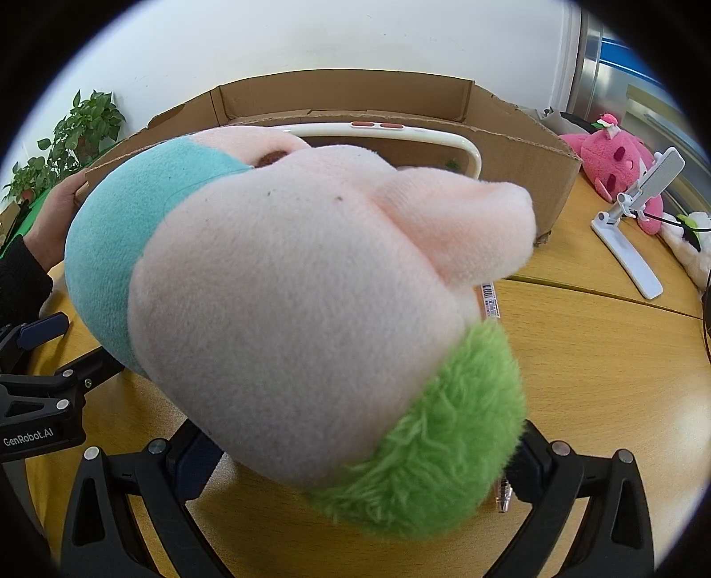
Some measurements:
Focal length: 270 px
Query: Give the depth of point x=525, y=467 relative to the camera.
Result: 0.061 m
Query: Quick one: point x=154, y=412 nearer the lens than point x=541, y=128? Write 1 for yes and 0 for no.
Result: 1
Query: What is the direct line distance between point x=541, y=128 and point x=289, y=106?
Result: 0.354 m
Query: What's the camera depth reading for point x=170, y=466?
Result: 0.055 m
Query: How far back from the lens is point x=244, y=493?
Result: 0.085 m
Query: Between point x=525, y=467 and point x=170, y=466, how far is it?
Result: 0.105 m
